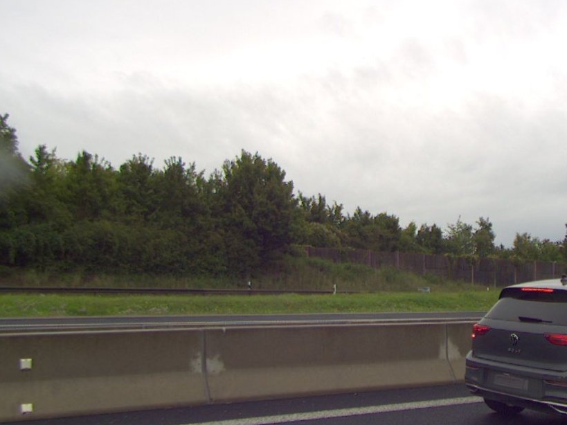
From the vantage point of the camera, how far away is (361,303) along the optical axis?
2817 centimetres

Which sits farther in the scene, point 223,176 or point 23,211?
point 223,176

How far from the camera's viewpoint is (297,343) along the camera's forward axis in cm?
816

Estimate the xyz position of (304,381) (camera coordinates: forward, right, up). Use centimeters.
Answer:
(802, 26, -195)

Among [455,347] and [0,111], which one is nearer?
[455,347]

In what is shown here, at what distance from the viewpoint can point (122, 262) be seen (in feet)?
166

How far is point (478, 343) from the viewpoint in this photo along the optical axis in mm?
5767

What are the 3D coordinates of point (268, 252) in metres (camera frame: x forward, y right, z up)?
(59.42, -1.24, -3.43)

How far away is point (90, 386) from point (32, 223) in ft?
140

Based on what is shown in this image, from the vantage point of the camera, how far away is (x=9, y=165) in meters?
46.4

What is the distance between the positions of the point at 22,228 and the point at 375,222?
3853 cm

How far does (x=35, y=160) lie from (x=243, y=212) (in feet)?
52.5

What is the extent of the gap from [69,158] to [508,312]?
50700mm

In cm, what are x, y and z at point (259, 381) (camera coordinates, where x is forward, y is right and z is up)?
(775, -27, -187)

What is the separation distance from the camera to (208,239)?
54.7 meters

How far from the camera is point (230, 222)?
56.9 meters

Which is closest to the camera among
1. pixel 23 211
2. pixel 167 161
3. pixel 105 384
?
pixel 105 384

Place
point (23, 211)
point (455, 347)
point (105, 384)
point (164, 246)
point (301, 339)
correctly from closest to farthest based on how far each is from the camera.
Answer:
1. point (455, 347)
2. point (105, 384)
3. point (301, 339)
4. point (23, 211)
5. point (164, 246)

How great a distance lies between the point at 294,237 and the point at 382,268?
953 cm

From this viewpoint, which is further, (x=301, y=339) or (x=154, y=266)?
(x=154, y=266)

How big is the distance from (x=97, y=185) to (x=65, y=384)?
4731 cm

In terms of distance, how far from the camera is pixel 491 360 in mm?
5675

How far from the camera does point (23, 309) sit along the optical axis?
73.2 feet
